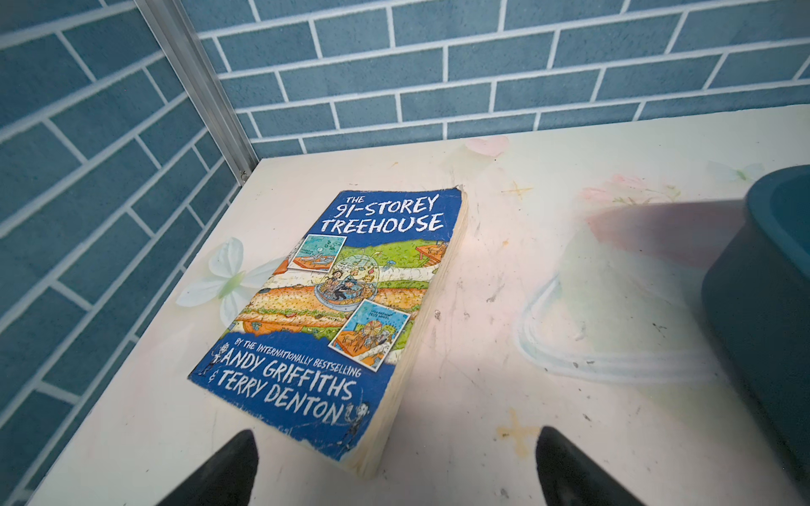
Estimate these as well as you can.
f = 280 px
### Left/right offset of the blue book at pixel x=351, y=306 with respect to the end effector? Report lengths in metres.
Just about 0.031m to the left.

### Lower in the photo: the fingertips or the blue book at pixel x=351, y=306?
In the photo, the fingertips appear lower than the blue book at pixel x=351, y=306.

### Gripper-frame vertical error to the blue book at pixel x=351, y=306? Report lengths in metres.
Move 0.021m down.

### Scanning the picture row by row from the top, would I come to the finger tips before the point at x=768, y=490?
Yes.

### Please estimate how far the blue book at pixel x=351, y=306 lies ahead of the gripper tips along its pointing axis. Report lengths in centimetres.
I'd say 9.8cm.

